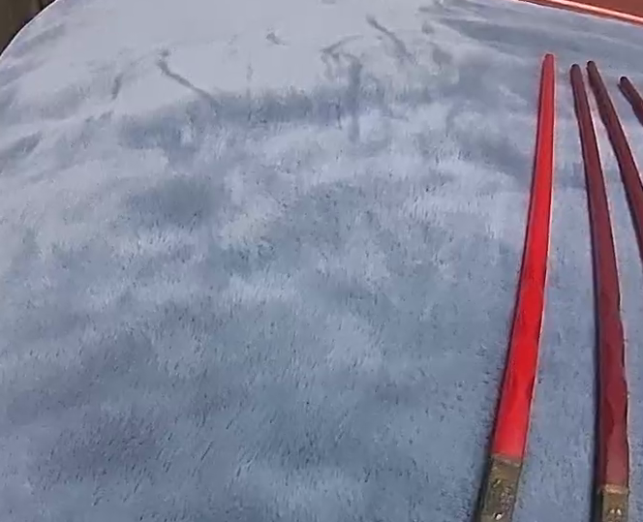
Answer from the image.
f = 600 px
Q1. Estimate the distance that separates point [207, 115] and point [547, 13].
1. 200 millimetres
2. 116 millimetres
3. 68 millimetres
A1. 1

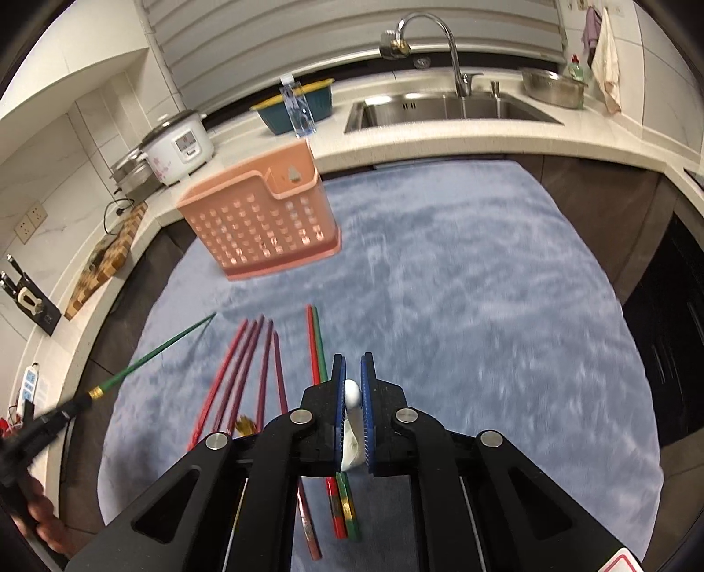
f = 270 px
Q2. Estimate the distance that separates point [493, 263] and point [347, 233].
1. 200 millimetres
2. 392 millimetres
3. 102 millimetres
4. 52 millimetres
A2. 1

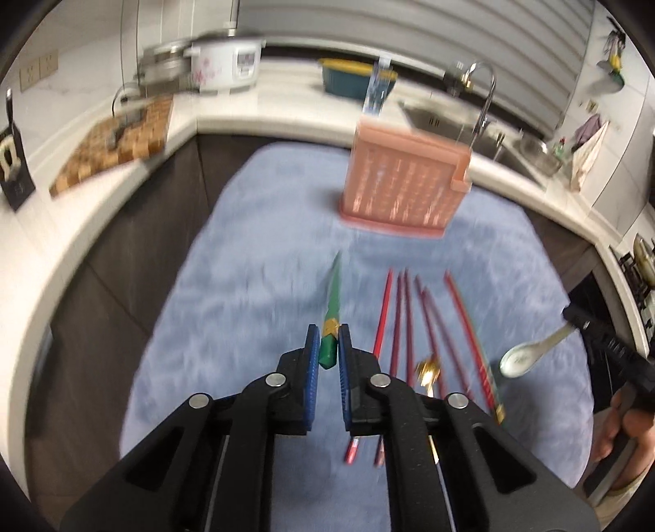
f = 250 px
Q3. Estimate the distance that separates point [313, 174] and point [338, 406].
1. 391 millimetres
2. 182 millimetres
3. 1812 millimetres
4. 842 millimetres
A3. 1

